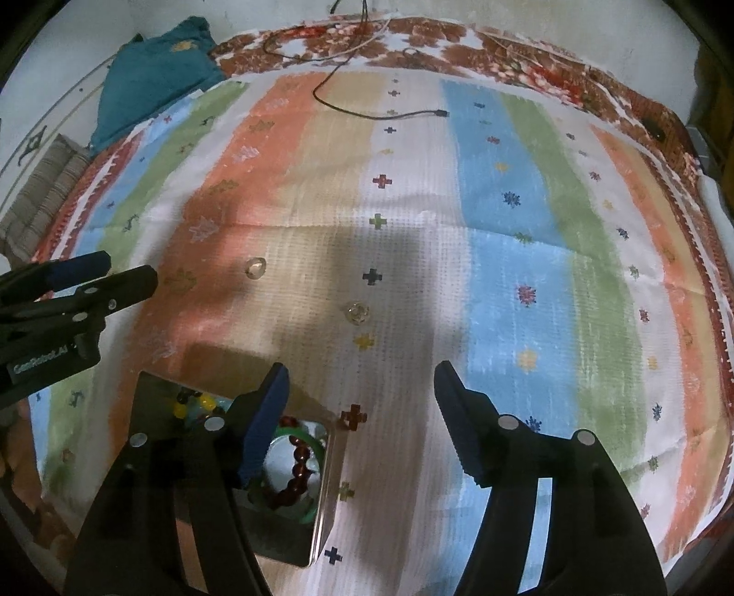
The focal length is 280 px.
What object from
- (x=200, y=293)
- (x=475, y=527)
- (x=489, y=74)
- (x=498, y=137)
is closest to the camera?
(x=475, y=527)

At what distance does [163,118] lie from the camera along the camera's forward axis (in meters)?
0.385

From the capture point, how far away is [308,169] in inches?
11.60

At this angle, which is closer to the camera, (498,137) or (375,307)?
(375,307)

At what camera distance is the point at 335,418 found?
0.631ft

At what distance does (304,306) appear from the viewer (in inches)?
9.03

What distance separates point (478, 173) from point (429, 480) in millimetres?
307

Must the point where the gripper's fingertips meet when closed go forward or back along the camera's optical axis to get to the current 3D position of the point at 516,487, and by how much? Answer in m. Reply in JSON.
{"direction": "back", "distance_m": 0.080}

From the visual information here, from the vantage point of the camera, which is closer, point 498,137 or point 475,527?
point 475,527

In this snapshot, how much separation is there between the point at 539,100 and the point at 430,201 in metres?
0.453

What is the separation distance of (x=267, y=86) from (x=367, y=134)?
28.8 centimetres

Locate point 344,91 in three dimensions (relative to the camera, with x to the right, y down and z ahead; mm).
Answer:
(-35, -348, 374)

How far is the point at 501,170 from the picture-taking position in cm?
28.5

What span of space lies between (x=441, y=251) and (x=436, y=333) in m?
0.074

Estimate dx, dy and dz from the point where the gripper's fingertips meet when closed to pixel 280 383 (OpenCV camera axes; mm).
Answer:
(-34, -4, -25)

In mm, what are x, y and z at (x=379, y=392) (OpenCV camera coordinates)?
(9, 67, 197)

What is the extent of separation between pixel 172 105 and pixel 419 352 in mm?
711

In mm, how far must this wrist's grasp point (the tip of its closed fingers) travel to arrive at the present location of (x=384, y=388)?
75

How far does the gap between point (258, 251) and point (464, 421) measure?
23.3 centimetres

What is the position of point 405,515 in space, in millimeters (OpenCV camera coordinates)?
(28, 152, 155)

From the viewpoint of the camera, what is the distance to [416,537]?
146 mm

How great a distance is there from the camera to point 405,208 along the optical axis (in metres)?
0.260

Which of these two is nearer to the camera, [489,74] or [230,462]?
[230,462]

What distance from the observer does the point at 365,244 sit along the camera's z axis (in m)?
0.249

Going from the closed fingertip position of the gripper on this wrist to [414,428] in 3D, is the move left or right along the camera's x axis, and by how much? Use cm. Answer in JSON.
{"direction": "right", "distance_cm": 3.3}

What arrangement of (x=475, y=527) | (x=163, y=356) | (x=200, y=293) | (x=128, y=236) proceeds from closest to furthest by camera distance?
(x=475, y=527), (x=163, y=356), (x=200, y=293), (x=128, y=236)

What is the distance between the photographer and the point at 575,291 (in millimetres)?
221
